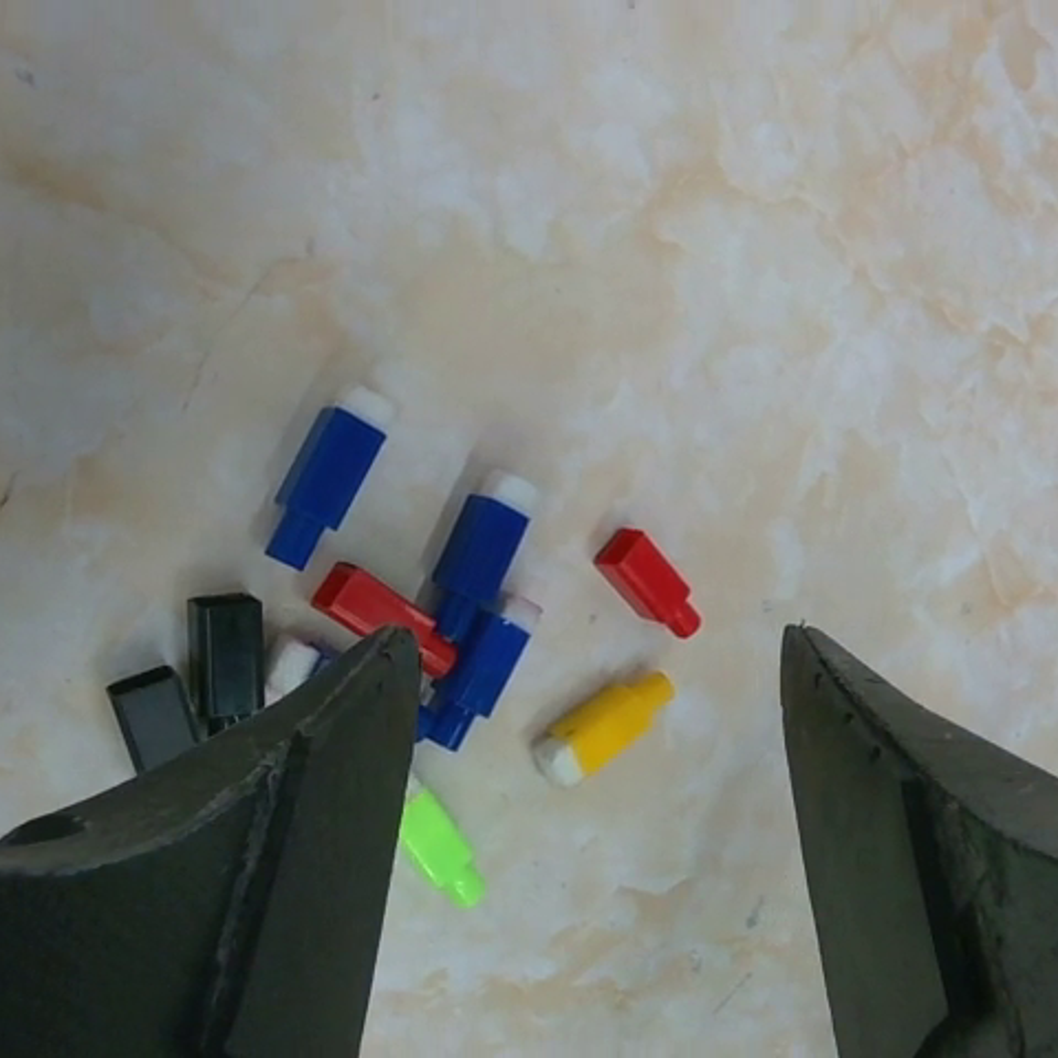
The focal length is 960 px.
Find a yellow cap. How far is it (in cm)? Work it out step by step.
Position in the image: (598, 728)
Edge pixels: (543, 767), (668, 684)
Size in the image = √((668 − 543)² + (767 − 684)²) = 150 px
Real size ≈ 4.1 cm
Depth = focal length × real size ÷ size in the image = 960 × 4.1 ÷ 150 = 26.2 cm
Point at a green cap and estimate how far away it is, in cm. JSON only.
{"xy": [435, 847], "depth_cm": 22.1}
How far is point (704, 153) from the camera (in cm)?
26.2
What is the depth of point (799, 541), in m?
0.295
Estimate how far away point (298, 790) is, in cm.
9.0
